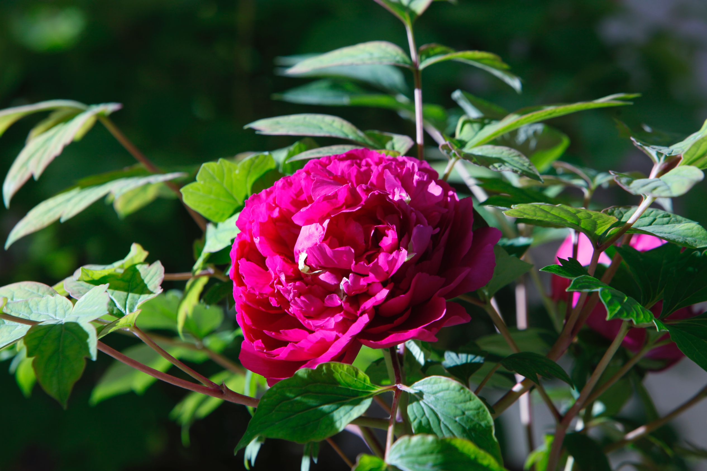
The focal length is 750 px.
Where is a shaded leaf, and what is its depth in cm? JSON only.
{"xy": [540, 116], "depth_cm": 42.5}
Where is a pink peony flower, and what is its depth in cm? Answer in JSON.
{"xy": [352, 262], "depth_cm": 34.9}
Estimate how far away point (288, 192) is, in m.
0.37
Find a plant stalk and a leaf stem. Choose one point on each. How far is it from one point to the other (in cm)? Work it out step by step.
Plant stalk: pixel (416, 93), depth ~ 50.1 cm
Leaf stem: pixel (179, 381), depth ~ 37.2 cm
Gap in the image plane ~ 21.2 cm
Depth gap = 50.1 - 37.2 = 12.9 cm
Distance = sqrt(gap in the image plane**2 + depth gap**2) = sqrt(21.2**2 + 12.9**2) = 24.8 cm
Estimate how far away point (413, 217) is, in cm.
35.5
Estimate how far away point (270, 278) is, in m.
0.36
